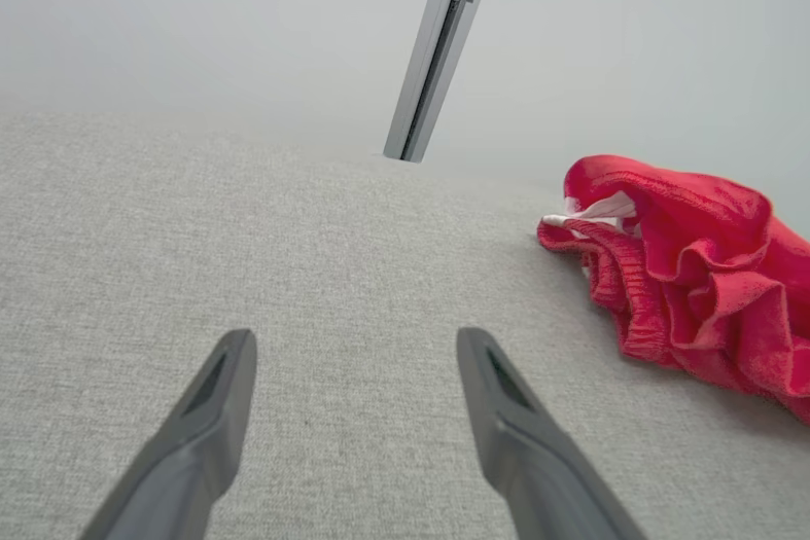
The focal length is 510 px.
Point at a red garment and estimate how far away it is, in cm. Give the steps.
Position in the image: (740, 309)
Endpoints: (689, 371), (758, 194)
Size in the image = √((758 − 689)² + (371 − 194)²) = 190 px
Real size ≈ 9.1 cm
Distance = focal length × real size ÷ size in the image = 510 × 9.1 ÷ 190 = 24.4 cm
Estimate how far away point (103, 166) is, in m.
0.299
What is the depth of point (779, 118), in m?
0.833
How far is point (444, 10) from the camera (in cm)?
67.6
